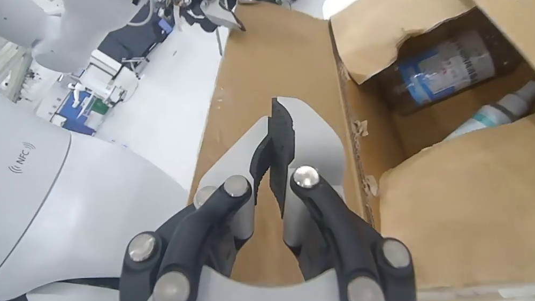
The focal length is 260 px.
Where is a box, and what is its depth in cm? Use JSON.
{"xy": [518, 209], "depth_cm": 12.8}
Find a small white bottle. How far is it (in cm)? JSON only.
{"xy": [513, 105], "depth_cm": 25.1}
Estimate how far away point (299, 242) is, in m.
0.086
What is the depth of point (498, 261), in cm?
11.6
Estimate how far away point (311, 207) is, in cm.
7.6
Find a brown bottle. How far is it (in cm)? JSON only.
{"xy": [468, 58], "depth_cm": 27.5}
